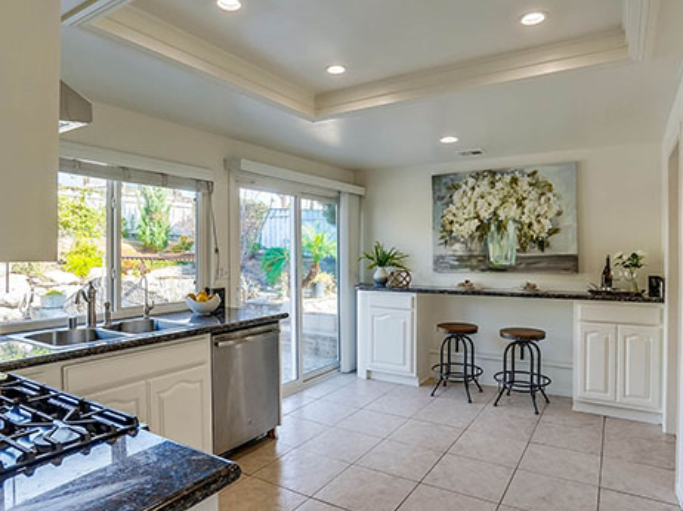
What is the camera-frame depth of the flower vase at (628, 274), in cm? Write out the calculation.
Opposite edges: (632, 251), (632, 292)
Real span across the line of sight ≈ 35.2 cm
Apparent span = 292 - 251 = 41 px
Focal length ≈ 460 px
Distance = focal length × real span / apparent span = 460 × 35.2 / 41 = 394.9 cm
